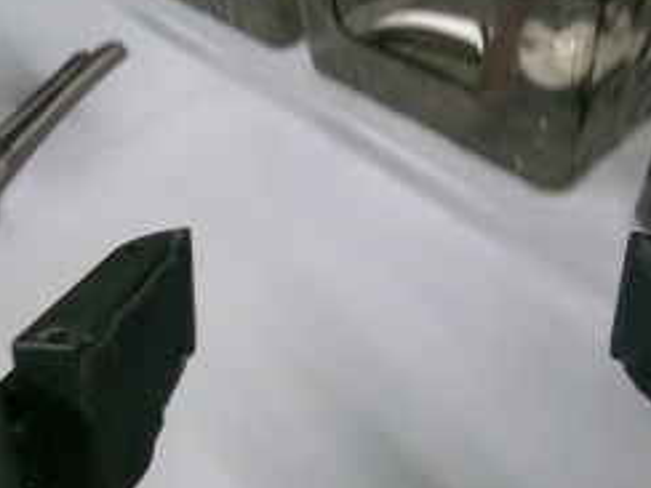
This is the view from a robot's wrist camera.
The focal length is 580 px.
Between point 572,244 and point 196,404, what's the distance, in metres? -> About 0.133 m.
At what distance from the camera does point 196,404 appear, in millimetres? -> I'd say 182 mm.
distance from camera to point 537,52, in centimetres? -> It's 17.4 cm away.
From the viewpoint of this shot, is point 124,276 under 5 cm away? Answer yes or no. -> No
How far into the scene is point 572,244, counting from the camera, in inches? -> Looks like 7.6 in.
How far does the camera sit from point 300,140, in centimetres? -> It's 25.7 cm away.
